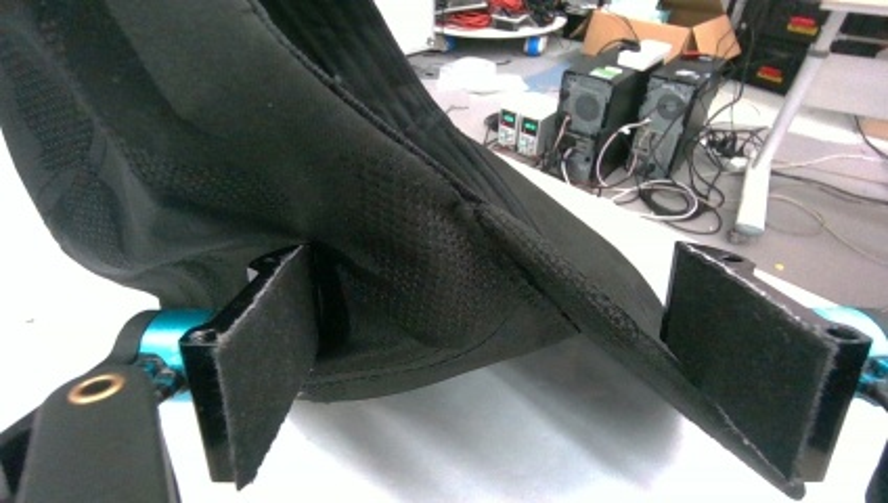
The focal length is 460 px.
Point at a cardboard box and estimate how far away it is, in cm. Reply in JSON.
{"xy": [698, 30], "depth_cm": 204.0}
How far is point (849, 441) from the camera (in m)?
0.17
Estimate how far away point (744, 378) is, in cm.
8.0
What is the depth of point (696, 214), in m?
1.44
